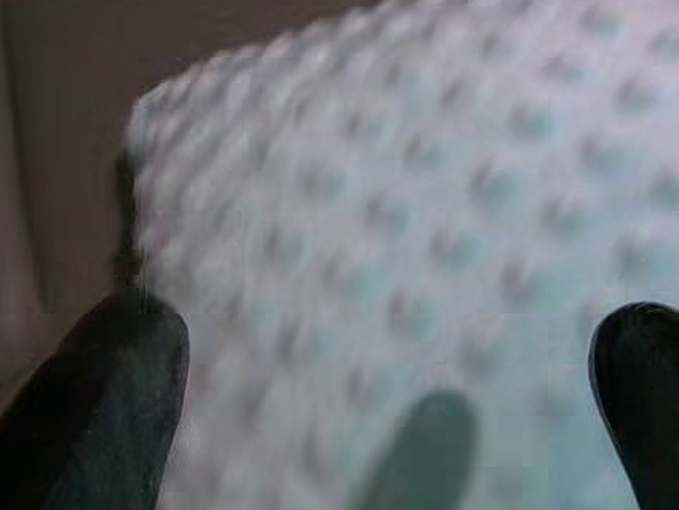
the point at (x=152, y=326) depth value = 8.8 cm
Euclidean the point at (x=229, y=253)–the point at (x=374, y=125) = 5.4 cm
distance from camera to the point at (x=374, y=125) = 18.2 cm
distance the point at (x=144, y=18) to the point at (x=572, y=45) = 26.2 cm
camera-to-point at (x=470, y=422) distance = 14.3 cm
